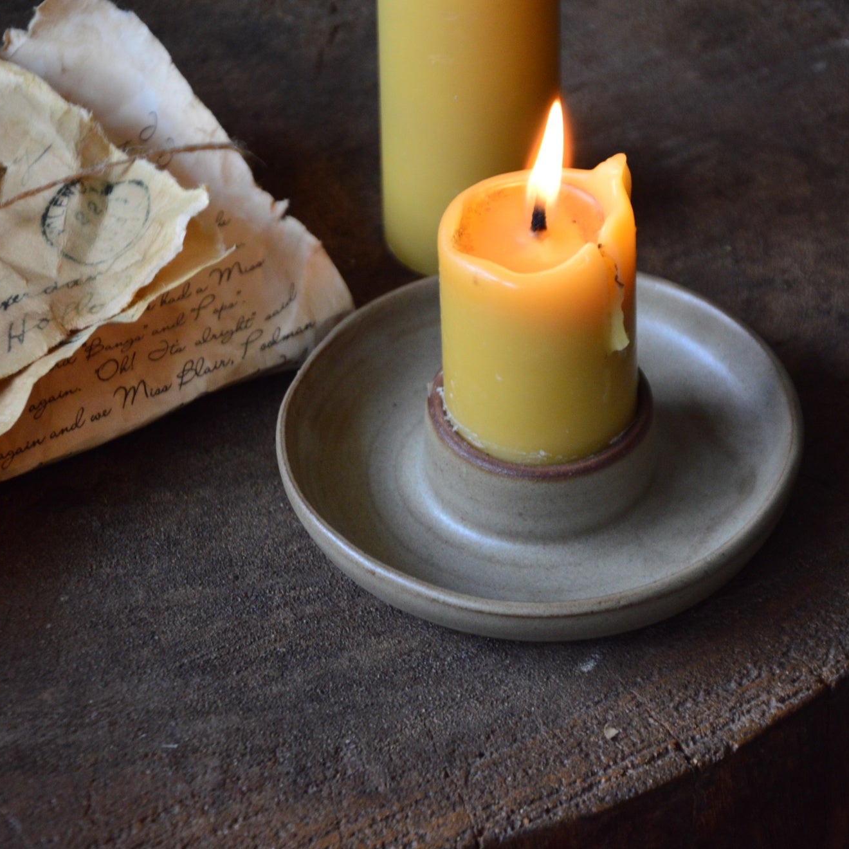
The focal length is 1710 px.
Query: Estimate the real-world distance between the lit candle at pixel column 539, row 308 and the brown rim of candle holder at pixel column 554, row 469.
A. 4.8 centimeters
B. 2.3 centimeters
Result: A. 4.8 centimeters
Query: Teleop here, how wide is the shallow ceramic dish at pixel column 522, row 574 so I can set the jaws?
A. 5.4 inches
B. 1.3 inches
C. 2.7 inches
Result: A. 5.4 inches
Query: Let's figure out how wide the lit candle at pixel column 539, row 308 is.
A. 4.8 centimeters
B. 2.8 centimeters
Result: A. 4.8 centimeters
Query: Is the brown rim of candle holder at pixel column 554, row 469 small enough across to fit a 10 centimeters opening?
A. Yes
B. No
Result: A. Yes
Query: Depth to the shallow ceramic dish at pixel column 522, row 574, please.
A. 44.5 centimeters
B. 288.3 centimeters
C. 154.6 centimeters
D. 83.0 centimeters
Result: A. 44.5 centimeters
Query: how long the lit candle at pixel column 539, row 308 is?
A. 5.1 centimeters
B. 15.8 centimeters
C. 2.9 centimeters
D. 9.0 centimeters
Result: D. 9.0 centimeters
